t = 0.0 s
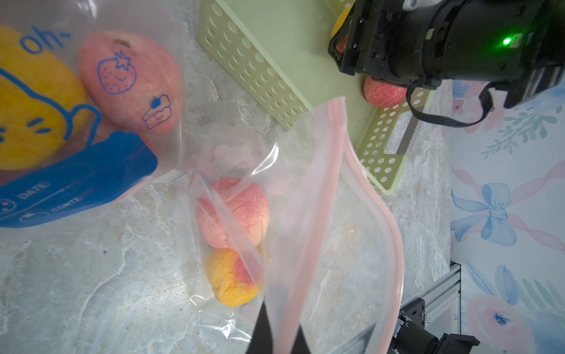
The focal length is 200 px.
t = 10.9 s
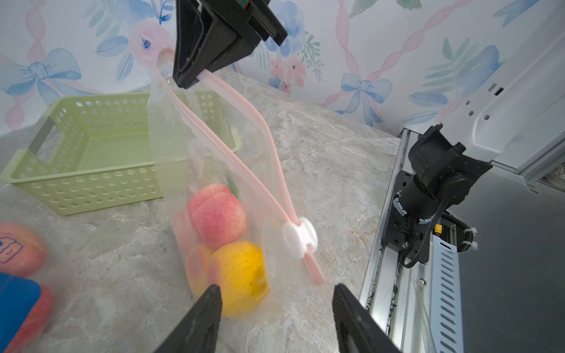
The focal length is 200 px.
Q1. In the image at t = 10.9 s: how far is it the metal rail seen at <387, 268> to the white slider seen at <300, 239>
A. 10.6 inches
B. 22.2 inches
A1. A. 10.6 inches

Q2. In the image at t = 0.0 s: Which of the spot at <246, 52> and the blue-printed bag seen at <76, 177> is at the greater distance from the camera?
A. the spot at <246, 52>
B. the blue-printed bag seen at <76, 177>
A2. A. the spot at <246, 52>

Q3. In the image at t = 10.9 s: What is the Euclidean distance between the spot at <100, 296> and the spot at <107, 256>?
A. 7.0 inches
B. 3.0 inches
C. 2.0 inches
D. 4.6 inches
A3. C. 2.0 inches

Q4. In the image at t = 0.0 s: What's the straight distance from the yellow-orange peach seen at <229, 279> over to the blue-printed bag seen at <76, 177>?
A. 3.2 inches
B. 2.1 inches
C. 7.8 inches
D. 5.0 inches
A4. D. 5.0 inches

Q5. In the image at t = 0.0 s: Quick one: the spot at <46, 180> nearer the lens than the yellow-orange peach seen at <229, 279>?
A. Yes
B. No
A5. A. Yes

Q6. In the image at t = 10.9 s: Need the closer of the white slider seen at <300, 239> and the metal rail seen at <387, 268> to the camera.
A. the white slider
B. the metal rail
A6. A. the white slider

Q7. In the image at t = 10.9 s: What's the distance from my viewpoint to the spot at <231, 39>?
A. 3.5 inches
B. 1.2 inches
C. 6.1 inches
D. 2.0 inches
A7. C. 6.1 inches

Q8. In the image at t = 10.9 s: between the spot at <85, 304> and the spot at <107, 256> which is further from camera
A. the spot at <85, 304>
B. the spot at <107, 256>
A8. B. the spot at <107, 256>

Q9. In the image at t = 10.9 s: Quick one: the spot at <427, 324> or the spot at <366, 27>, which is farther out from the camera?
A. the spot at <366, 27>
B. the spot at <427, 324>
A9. A. the spot at <366, 27>

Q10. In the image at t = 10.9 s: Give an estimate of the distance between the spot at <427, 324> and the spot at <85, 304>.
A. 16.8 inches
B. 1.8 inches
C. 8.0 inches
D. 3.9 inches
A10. A. 16.8 inches

